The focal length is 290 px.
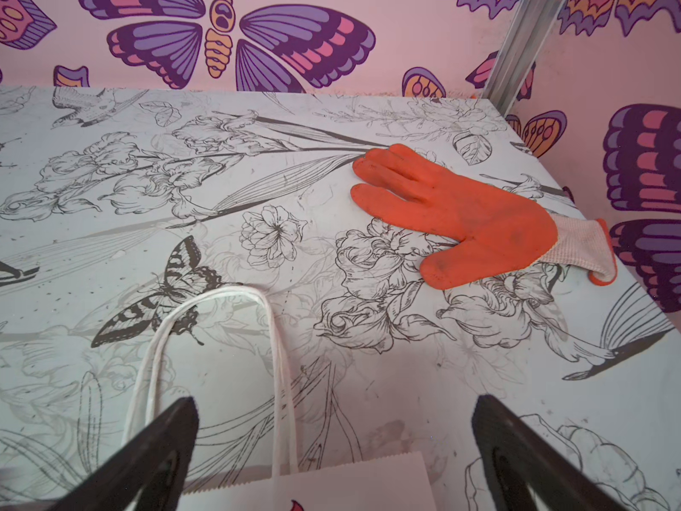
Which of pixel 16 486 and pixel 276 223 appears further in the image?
pixel 276 223

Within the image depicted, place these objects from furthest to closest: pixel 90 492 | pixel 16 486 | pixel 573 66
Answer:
1. pixel 573 66
2. pixel 16 486
3. pixel 90 492

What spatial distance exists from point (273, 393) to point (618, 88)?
0.388m

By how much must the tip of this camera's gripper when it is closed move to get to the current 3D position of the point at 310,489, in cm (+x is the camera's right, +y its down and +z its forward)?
(-1.3, 5.4, 4.1)

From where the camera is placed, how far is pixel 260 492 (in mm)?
136

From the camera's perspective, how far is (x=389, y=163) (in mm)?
282

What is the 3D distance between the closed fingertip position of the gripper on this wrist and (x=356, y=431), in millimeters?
75

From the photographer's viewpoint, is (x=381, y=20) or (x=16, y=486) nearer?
(x=16, y=486)

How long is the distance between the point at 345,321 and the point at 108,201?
22.8 cm

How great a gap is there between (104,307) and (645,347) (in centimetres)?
36.8

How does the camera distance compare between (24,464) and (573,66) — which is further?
(573,66)

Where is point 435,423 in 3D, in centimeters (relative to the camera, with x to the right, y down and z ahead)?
(5.3, 8.8, 16.4)

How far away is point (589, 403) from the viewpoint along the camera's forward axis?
6.98 inches

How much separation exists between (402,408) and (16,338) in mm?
237

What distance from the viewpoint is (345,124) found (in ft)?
1.160

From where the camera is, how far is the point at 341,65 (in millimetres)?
399

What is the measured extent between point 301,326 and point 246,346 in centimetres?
3.7

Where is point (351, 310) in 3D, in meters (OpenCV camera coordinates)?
(0.007, 0.035, 0.202)

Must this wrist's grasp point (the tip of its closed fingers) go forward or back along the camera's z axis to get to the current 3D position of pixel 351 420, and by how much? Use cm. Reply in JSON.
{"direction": "forward", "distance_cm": 6.5}

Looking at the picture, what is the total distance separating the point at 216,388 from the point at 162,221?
14.4 cm

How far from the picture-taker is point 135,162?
0.279 metres

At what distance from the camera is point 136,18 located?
34.1 centimetres

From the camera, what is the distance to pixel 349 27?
36.9 centimetres

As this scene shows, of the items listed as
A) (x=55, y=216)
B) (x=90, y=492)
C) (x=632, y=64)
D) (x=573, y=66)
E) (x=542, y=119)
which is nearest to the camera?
(x=90, y=492)

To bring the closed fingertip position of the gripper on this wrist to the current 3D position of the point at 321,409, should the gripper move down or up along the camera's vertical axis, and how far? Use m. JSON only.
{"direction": "down", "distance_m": 0.032}

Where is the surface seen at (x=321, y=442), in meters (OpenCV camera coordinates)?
(-0.010, 0.092, 0.154)

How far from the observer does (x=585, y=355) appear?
0.640 feet
